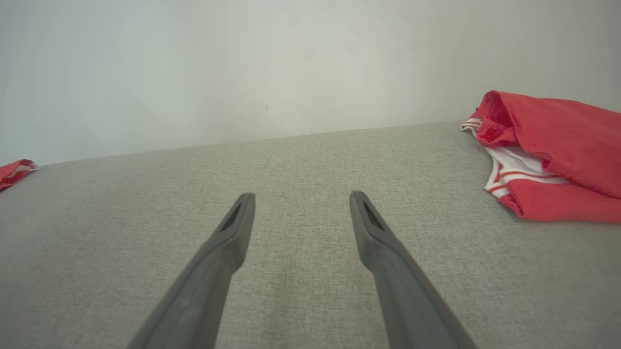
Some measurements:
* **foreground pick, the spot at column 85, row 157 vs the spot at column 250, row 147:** The spot at column 250, row 147.
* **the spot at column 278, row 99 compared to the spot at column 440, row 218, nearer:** The spot at column 440, row 218.
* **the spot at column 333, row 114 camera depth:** 19.2 in.
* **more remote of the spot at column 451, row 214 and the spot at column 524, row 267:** The spot at column 451, row 214.
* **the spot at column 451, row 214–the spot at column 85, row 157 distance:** 31.7 in.
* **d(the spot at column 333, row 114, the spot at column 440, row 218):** 14.0 in.
